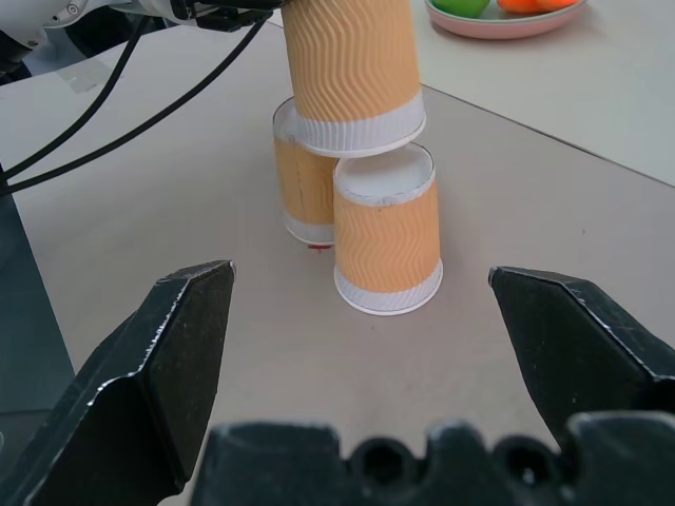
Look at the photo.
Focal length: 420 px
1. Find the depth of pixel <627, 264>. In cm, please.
Roughly 26.1 cm.
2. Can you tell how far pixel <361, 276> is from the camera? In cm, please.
Somewhere near 24.5 cm.
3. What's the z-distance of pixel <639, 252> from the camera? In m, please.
I'd estimate 0.266 m.
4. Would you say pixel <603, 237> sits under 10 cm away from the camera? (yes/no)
no
